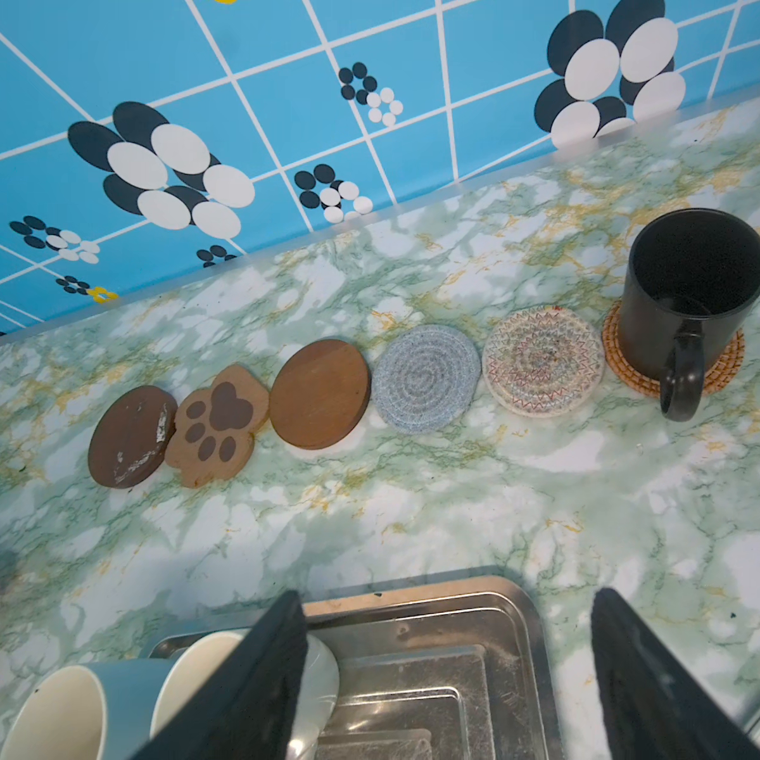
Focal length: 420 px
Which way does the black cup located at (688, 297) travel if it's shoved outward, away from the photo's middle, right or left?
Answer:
Right
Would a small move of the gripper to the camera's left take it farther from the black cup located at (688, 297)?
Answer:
Yes
